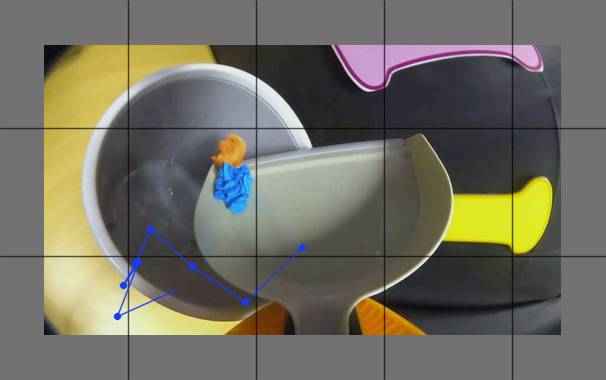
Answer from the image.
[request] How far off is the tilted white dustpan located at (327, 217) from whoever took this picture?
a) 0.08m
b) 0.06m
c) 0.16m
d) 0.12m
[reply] c
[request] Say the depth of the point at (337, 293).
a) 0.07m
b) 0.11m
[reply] b
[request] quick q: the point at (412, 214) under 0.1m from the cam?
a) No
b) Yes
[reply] a
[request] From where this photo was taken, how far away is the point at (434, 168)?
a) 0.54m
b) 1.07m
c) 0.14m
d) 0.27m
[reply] c
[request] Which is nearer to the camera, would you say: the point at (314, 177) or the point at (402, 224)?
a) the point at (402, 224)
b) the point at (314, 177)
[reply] a
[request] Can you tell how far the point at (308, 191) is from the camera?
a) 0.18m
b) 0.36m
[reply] a
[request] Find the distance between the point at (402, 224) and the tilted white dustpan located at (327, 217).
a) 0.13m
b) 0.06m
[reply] b
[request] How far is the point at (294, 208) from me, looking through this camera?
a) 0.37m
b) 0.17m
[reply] b
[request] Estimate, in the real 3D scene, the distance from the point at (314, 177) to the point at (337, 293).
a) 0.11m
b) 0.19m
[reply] a
